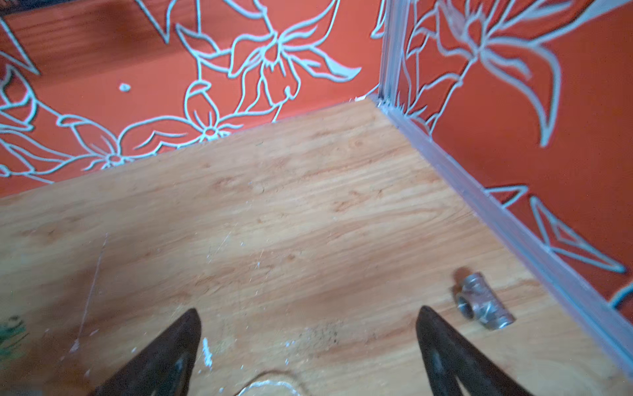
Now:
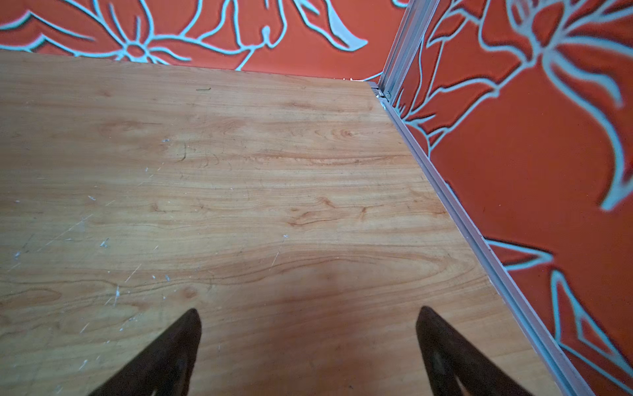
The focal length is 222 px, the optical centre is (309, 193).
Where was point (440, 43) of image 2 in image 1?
[415, 53]
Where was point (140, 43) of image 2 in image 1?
[212, 126]
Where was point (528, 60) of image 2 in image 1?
[473, 57]
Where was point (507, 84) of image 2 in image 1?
[465, 76]
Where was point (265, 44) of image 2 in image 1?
[288, 98]
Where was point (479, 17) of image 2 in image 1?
[435, 32]
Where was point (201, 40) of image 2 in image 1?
[247, 111]
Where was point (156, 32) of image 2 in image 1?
[221, 116]
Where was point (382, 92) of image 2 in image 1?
[382, 99]
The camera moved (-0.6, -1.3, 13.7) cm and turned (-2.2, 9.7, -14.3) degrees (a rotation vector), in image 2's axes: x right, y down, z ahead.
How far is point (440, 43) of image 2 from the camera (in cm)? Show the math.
In image 1: (415, 53)
Lens distortion: small, but non-square pixels can throw off triangulation
Depth by eye: about 36.1 cm
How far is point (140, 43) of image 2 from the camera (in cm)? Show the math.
In image 1: (212, 126)
Lens distortion: small, but non-square pixels can throw off triangulation
Depth by eye: about 35.8 cm
